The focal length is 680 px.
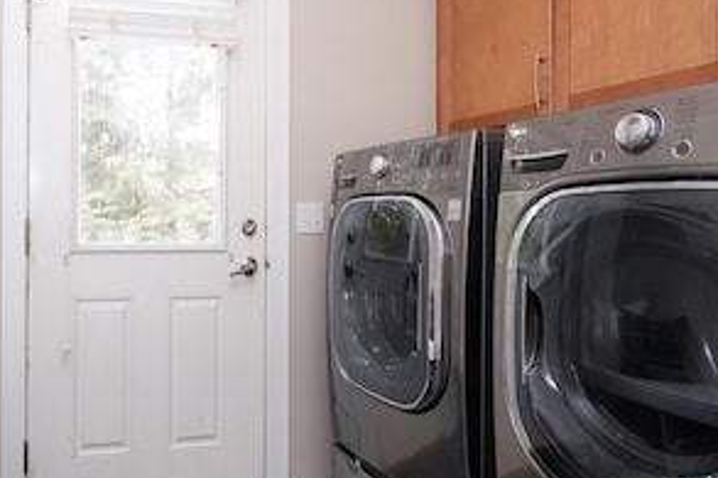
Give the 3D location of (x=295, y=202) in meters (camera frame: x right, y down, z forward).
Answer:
(-0.25, -0.13, 2.48)

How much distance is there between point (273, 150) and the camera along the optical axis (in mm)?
2436

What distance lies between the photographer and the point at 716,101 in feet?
3.93

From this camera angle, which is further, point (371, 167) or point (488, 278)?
point (371, 167)

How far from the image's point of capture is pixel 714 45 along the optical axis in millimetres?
1655

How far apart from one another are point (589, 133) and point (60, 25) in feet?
5.45

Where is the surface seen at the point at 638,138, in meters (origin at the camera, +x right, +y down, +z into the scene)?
(0.45, -0.17, 1.28)

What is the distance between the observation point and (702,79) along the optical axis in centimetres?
169

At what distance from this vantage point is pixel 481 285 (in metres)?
1.72

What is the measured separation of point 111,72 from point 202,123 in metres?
0.37

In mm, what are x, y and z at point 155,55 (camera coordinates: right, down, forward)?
(-722, -648, 2272)

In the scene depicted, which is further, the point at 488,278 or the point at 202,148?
the point at 202,148

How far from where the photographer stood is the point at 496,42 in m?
2.31

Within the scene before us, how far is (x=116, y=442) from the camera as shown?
222 cm

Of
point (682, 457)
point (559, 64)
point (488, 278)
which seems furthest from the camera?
point (559, 64)

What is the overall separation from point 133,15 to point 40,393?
1325 mm

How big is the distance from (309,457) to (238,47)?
1.52m

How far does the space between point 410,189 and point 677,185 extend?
764 mm

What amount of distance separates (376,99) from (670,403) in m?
1.61

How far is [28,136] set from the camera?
205 centimetres

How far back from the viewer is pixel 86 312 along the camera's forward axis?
7.14 feet

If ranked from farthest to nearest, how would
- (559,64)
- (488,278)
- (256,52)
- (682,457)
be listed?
(256,52), (559,64), (488,278), (682,457)

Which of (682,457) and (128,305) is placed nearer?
(682,457)
